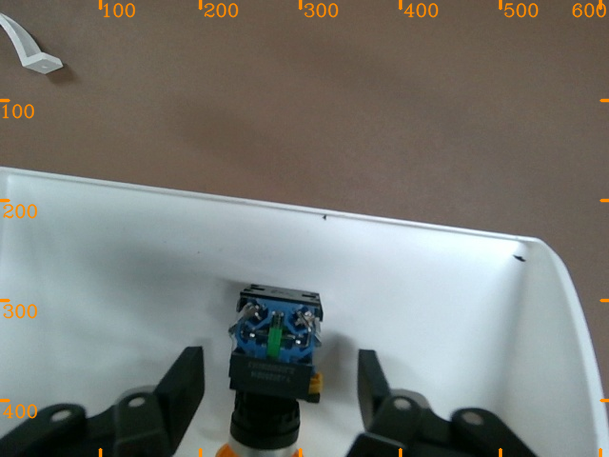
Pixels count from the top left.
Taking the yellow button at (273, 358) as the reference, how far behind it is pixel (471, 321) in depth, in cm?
around 4.0 cm
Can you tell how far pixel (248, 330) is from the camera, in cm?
around 15.0 cm
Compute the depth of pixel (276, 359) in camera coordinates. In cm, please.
around 14.2 cm
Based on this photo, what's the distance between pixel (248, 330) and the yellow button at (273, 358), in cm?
around 1.6 cm
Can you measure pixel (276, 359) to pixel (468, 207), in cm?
around 30.6 cm
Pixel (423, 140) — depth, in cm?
around 37.8 cm
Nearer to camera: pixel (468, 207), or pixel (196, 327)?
pixel (196, 327)
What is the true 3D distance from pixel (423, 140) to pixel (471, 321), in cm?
around 24.2 cm
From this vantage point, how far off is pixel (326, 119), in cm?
around 38.0 cm
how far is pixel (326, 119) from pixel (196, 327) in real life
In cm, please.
around 26.3 cm
